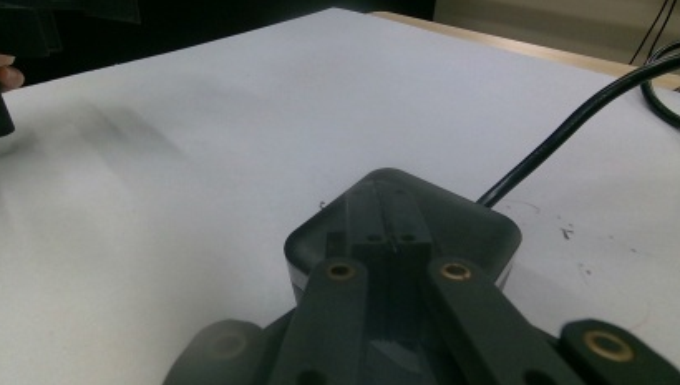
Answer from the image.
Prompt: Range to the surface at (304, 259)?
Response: 90 millimetres

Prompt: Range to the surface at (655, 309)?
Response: 150 millimetres

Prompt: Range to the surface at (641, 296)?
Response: 155 millimetres

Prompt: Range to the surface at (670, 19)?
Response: 1020 millimetres

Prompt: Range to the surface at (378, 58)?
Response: 388 millimetres

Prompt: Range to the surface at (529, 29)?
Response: 1275 millimetres

